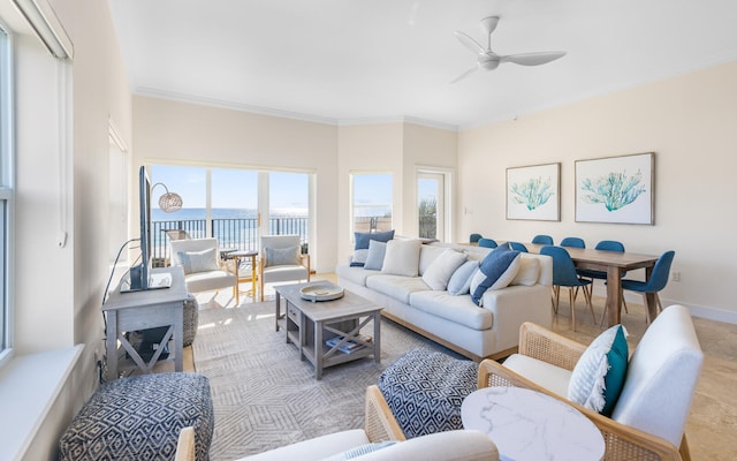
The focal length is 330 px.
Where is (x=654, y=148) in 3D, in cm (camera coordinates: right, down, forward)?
(359, -103, 420)

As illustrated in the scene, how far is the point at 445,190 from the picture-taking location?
270 inches

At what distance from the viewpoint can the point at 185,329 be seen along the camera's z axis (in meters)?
2.91

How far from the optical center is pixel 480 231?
21.2 ft

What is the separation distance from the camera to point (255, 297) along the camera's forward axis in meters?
4.57

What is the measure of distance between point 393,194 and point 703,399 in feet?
15.5

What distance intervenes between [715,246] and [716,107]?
1.54 m

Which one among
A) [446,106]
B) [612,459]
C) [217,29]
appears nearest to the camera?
[612,459]

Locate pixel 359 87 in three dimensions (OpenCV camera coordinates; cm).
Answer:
(-12, -198, 462)

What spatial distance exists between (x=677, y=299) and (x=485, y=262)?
3.11m

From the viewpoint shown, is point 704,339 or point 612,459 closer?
point 612,459

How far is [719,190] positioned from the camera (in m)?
3.73

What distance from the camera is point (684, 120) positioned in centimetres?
395

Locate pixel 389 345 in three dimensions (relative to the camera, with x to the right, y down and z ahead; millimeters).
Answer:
(195, 1050, 3070)

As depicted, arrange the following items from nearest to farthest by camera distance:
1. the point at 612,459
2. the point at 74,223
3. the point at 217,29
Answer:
the point at 612,459 → the point at 74,223 → the point at 217,29

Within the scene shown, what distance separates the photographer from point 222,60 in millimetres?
3842

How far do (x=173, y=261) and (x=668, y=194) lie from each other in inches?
244

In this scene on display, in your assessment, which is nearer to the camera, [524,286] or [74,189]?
[74,189]

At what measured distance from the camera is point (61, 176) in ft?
5.02

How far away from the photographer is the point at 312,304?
2.74 metres

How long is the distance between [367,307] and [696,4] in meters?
3.63

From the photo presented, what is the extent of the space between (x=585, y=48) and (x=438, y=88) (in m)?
1.75

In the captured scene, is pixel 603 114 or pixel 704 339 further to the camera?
pixel 603 114
